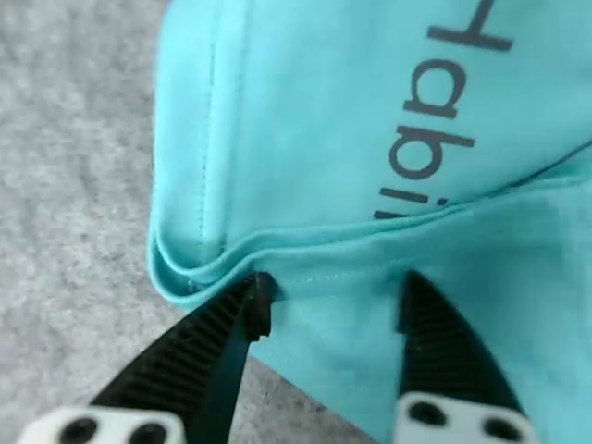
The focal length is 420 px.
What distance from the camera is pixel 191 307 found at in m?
0.127

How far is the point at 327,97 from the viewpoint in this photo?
0.352 feet

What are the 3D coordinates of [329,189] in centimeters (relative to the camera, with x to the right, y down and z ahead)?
(1.2, -0.8, 11.6)

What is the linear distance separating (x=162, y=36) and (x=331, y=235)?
0.228ft

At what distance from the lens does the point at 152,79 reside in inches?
4.62

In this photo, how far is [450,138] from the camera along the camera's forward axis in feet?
0.359

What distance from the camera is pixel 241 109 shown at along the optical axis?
10.9cm

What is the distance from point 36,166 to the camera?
126 mm

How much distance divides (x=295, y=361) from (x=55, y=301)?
8.2 cm

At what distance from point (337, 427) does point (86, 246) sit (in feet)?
0.362

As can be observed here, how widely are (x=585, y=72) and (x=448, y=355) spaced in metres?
0.075

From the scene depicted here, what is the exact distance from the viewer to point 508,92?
0.104m

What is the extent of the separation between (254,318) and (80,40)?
0.090 m

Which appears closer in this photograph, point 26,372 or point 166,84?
point 166,84

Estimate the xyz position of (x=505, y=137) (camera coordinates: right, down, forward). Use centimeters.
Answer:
(5.6, -2.0, 10.8)

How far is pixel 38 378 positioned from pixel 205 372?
9.6 centimetres

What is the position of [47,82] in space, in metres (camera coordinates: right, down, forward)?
(-0.066, -0.037, 0.118)

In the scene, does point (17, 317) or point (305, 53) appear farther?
point (17, 317)

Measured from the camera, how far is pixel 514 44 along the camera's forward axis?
0.329 ft

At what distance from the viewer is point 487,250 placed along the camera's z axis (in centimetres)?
12.0

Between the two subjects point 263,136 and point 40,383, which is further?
point 40,383
